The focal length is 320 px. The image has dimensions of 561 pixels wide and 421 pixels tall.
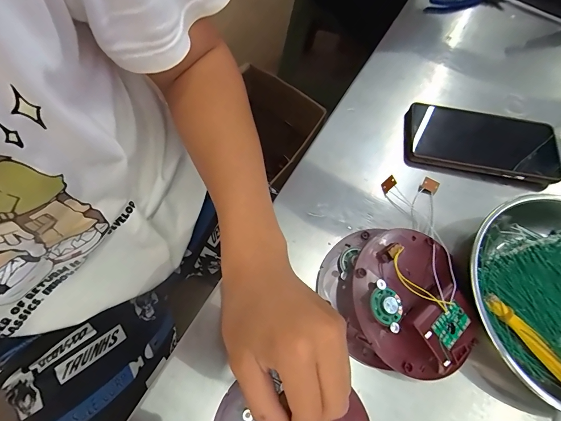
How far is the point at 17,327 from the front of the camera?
1.041ft

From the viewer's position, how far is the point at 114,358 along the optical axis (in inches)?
14.80

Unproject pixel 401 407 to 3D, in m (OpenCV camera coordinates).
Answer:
(0.097, 0.158, 0.258)

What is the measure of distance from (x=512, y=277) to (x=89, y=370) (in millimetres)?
446

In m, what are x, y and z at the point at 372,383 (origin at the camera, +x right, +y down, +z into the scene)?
(0.075, 0.141, 0.263)

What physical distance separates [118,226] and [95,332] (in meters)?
0.137

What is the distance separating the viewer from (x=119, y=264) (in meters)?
0.362

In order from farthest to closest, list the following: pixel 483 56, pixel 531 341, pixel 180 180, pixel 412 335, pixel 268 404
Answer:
1. pixel 483 56
2. pixel 180 180
3. pixel 531 341
4. pixel 412 335
5. pixel 268 404

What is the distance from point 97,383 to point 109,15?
1.187ft

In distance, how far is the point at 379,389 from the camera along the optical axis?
0.261 meters

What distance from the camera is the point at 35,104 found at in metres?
0.196

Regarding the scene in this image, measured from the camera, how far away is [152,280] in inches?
15.17

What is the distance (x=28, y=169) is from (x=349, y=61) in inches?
52.23

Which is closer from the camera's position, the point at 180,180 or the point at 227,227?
the point at 227,227

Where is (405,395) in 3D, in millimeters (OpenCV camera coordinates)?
(102, 150, 261)

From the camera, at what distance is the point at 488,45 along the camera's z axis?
0.571 meters

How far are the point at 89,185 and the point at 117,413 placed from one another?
9.99 inches

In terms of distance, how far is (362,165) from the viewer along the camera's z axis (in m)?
0.354

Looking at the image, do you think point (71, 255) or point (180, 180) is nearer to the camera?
point (71, 255)

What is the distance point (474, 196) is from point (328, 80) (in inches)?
50.68

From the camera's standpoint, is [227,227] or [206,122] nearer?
[227,227]

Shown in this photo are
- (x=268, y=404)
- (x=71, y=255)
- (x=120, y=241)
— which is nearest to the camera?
(x=268, y=404)

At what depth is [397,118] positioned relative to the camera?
37.8cm
